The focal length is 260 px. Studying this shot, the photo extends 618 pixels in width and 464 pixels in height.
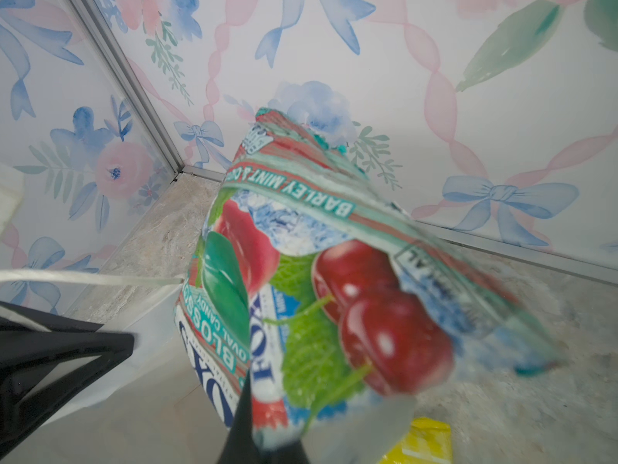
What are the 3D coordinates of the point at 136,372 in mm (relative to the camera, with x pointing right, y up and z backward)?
(-125, -95, -169)

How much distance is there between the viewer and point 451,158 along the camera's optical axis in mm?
415

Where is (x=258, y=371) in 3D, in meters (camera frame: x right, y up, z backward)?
(-0.013, -0.033, -0.064)

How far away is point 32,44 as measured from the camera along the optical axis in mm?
354

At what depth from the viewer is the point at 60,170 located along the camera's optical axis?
1.403 feet

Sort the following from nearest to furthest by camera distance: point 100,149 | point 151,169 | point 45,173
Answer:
point 45,173 → point 100,149 → point 151,169

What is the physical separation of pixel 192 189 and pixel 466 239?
1.855ft

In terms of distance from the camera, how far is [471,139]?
386 mm

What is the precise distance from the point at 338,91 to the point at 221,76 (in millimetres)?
210

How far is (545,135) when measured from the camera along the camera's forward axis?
357mm

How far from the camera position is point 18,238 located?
0.39 meters

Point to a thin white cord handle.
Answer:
[54, 277]

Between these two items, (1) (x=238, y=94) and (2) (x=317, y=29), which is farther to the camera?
(1) (x=238, y=94)

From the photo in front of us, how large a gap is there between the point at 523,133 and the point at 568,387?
0.931 ft

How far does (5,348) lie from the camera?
9.7cm

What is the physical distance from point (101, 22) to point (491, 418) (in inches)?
32.29

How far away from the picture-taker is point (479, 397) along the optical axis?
1.172 ft

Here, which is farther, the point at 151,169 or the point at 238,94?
the point at 151,169
